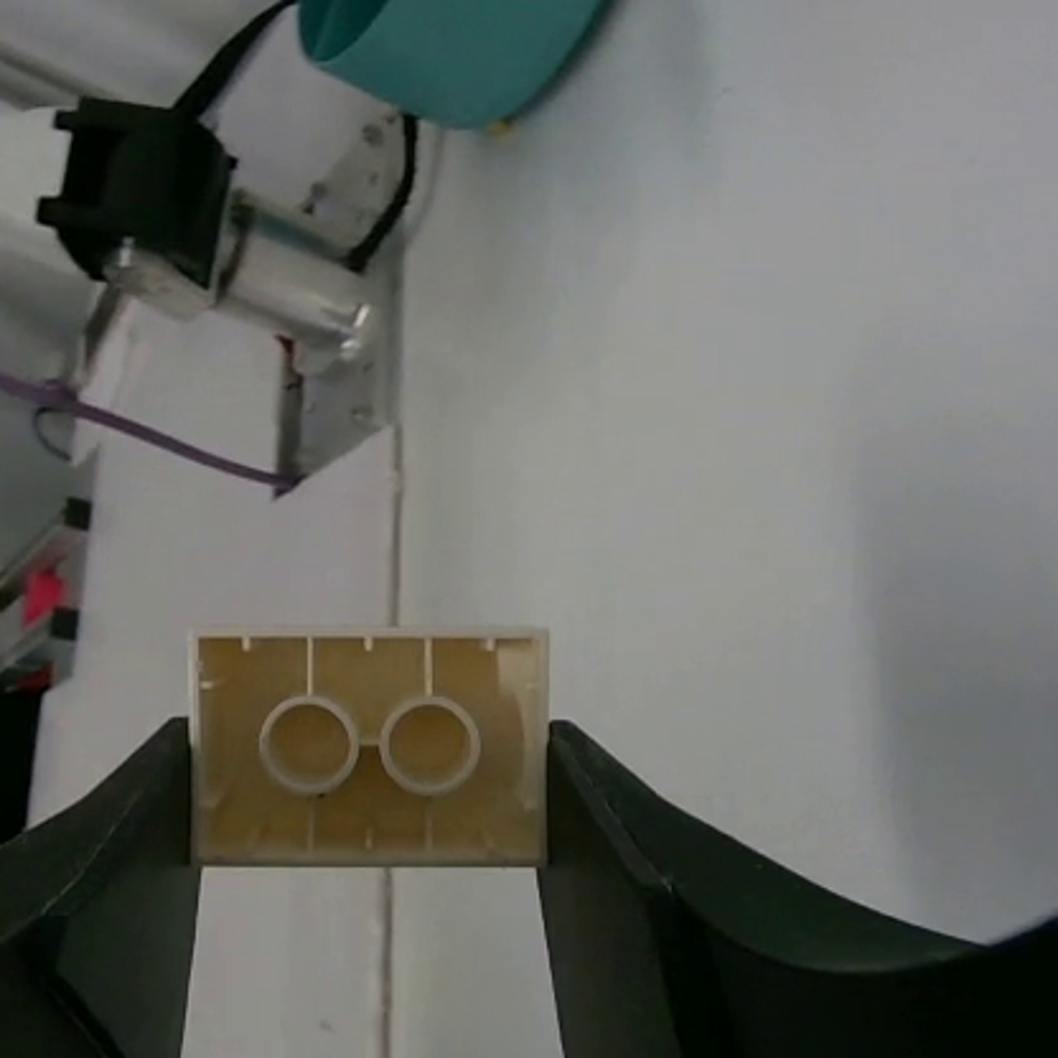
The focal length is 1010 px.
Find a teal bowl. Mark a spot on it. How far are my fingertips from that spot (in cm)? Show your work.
Where the fingertips would meet: pixel (371, 748), depth ~ 14.9 cm
Teal bowl: pixel (459, 54), depth ~ 41.3 cm
Ahead = object depth - fingertip depth = 41.3 - 14.9 = 26.4 cm
Right of the fingertips ~ 3.1 cm
Down from the fingertips ~ -24.9 cm
Straight-line distance = sqrt(ahead**2 + right**2 + down**2) = sqrt(26.4**2 + 3.1**2 + (-24.9)**2) = 36.4 cm
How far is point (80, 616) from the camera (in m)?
0.93
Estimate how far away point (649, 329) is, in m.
0.37
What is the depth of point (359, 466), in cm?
52.7
